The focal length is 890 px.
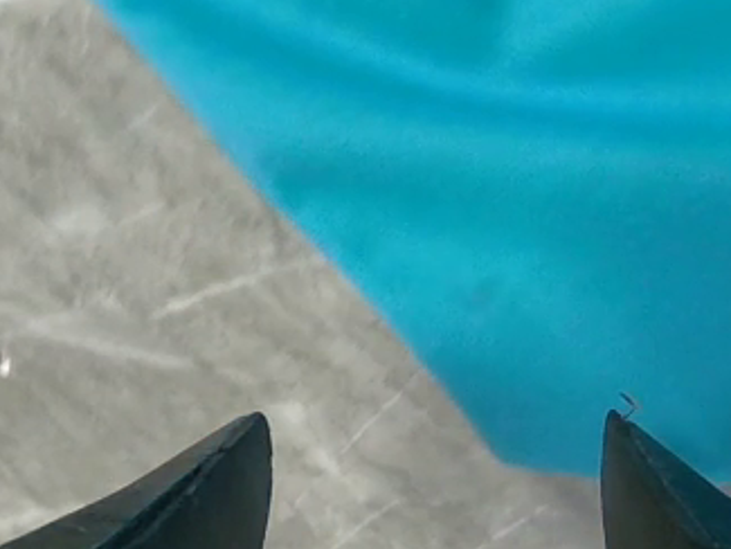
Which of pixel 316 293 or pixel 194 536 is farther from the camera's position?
pixel 316 293

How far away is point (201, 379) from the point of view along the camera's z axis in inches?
8.74

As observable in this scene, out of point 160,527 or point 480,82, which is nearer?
point 160,527

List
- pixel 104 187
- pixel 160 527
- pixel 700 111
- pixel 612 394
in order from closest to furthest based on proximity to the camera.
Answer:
1. pixel 160 527
2. pixel 700 111
3. pixel 612 394
4. pixel 104 187

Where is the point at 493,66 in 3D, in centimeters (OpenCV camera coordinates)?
(2.5, -4.1, 17.4)

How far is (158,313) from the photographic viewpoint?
0.22 meters

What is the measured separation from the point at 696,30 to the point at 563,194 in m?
0.04

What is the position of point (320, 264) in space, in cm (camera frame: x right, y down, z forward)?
(-1.0, -0.2, 20.1)

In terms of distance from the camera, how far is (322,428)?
0.22 m

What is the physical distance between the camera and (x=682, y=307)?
0.18 meters

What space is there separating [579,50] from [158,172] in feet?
0.32

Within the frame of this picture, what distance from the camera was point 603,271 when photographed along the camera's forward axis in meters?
0.18

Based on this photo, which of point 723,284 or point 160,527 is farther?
point 723,284

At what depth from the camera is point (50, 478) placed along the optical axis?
0.25 meters

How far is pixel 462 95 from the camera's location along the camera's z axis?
0.18 m

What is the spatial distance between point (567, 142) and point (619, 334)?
4.3cm

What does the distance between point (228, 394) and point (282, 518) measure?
0.120 feet

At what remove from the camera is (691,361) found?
0.18m

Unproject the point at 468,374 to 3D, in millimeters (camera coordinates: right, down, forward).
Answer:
(24, 23, 199)

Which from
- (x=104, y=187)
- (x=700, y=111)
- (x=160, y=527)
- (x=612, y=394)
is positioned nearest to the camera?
(x=160, y=527)

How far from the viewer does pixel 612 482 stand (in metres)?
0.13

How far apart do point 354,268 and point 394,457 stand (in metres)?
0.05

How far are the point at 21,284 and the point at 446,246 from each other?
0.11 meters
